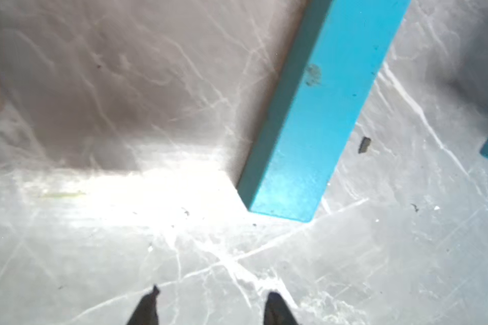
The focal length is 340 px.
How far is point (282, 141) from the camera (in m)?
0.121
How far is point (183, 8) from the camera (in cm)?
11.2
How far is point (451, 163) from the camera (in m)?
0.168
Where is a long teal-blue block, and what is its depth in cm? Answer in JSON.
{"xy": [358, 2], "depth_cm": 11.2}
